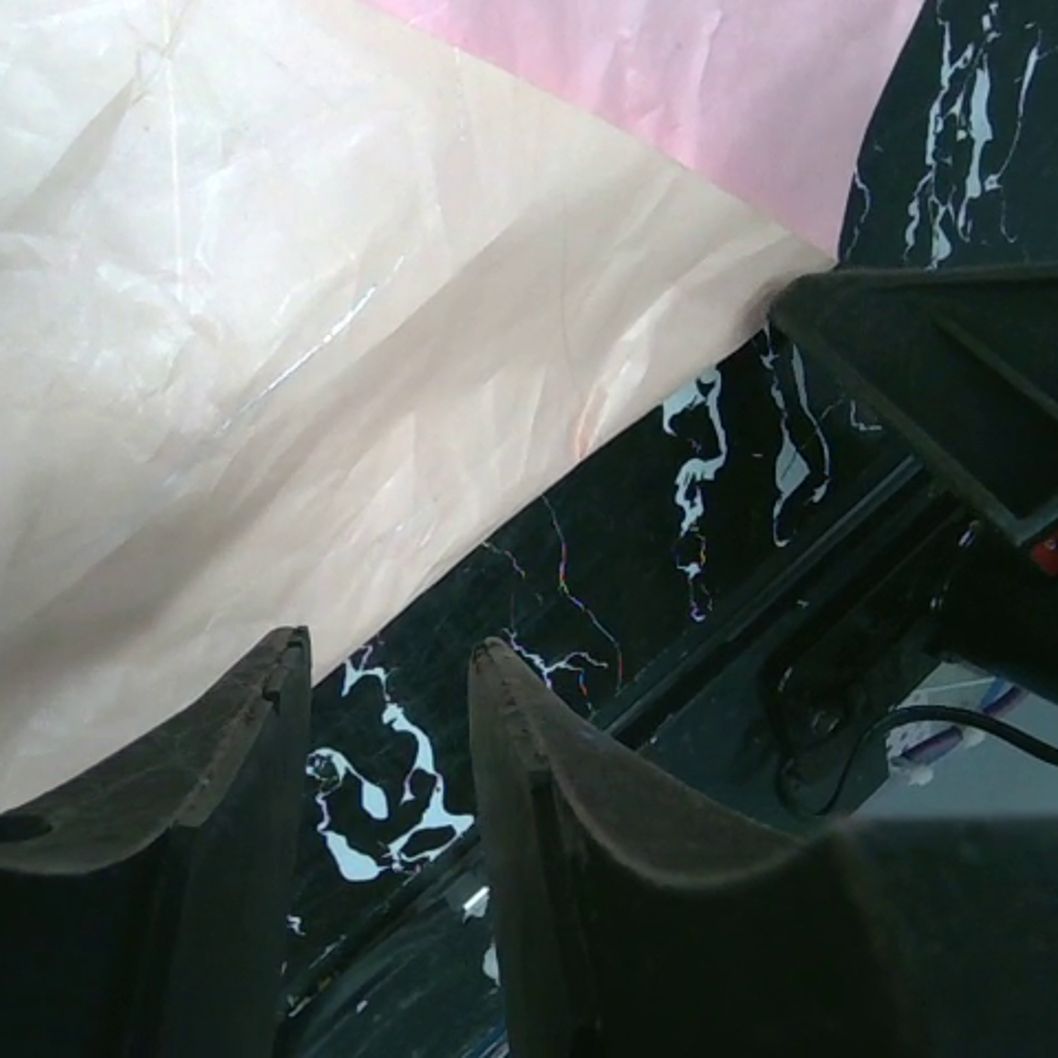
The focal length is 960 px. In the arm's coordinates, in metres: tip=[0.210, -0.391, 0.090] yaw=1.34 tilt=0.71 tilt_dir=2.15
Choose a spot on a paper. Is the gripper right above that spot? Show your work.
Paper: pixel (56, 325)
Going straight down, the gripper lands at: (251, 540)
Gap right in the picture ≈ -0.032 m
Gap up in the picture ≈ 0.046 m
Picture right, in the arm's axes = (cos(yaw), sin(yaw)) = (cos(1.34), sin(1.34)) = (0.229, 0.973)
Picture up, in the arm's axes = (-sin(yaw), cos(yaw)) = (-0.973, 0.229)
Move = gap right × picture right + gap up × picture up = -0.032 × (0.229, 0.973) + 0.046 × (-0.973, 0.229) = (-0.052, -0.021) m
Goal = tip + move = (0.210, -0.391) + (-0.052, -0.021) = (0.158, -0.412) m
Length of the move = √((-0.052)² + (-0.021)²) = 0.056 m
Lined up (within 0.02 m)? 0.056 ≥ 0.02, so no
